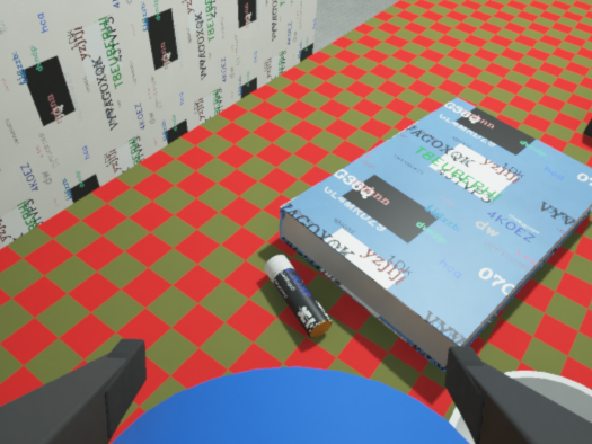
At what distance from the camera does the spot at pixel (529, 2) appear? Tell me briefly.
Approximately 58.6 centimeters.
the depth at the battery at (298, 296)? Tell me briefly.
26.4 centimeters or so.
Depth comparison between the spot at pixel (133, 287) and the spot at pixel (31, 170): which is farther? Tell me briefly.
Looks like the spot at pixel (31, 170).
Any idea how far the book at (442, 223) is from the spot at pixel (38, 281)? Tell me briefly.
approx 22.9 centimeters
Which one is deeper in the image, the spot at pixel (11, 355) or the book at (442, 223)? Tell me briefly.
The book at (442, 223), by depth.
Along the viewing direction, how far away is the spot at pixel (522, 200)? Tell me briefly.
About 30.7 centimeters.
